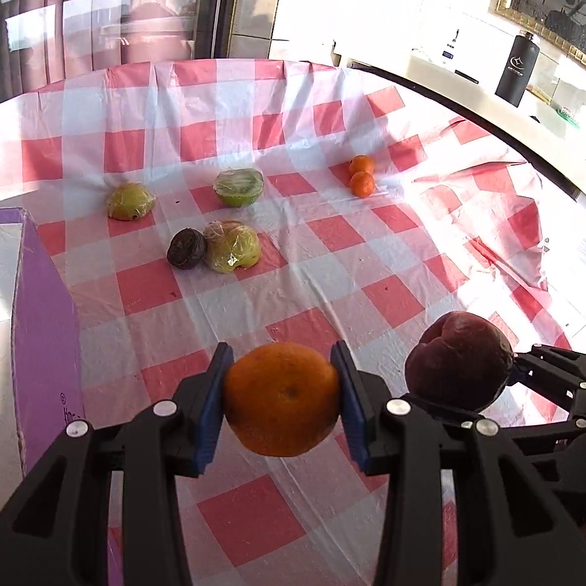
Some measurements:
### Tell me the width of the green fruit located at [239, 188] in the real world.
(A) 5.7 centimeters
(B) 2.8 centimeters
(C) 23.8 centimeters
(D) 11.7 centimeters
(A)

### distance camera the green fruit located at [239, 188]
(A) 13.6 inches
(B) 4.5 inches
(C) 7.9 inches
(A)

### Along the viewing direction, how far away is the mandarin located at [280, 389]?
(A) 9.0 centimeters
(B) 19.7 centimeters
(A)

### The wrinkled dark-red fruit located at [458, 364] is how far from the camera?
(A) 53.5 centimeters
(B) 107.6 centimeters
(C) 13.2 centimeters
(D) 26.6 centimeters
(C)

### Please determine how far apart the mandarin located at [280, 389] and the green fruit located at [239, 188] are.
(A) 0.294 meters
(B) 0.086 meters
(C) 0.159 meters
(A)

